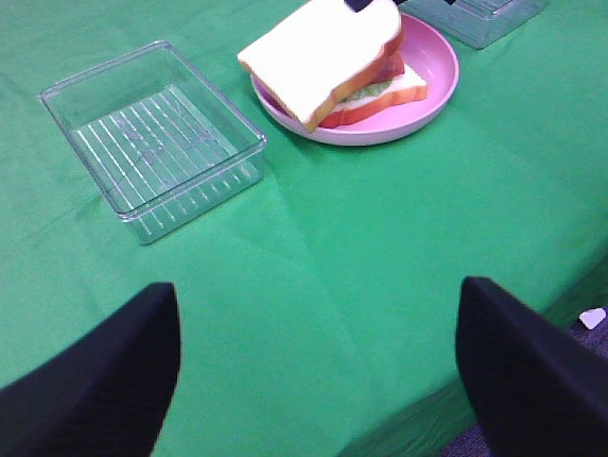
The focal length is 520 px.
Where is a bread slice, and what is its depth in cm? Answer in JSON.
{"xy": [326, 50], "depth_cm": 47.2}
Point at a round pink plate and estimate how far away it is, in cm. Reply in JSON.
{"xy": [428, 52], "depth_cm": 56.6}
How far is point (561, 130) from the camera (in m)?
0.51
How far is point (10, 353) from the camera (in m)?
0.38
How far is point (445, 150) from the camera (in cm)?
49.3
